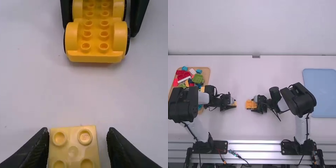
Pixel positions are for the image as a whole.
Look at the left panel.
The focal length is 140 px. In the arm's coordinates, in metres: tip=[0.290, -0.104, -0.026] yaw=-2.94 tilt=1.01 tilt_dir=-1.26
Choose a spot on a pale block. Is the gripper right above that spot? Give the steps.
Pale block: pixel (73, 152)
Where the gripper would land: (77, 134)
Gap right in the image ≈ -0.001 m
Gap up in the image ≈ -0.012 m
Image right, in the arm's axes = (cos(yaw), sin(yaw)) = (cos(-2.94), sin(-2.94)) = (-0.980, -0.200)
Image up, in the arm's axes = (-sin(yaw), cos(yaw)) = (0.200, -0.980)
Move = gap right × image right + gap up × image up = -0.001 × (-0.980, -0.200) + (-0.012) × (0.200, -0.980) = (-0.001, 0.012) m
New position = tip + move = (0.290, -0.104) + (-0.001, 0.012) = (0.289, -0.092) m
Distance to move = √((-0.001)² + 0.012²) = 0.012 m
Lined up (within 0.02 m)? 0.012 < 0.02, so yes
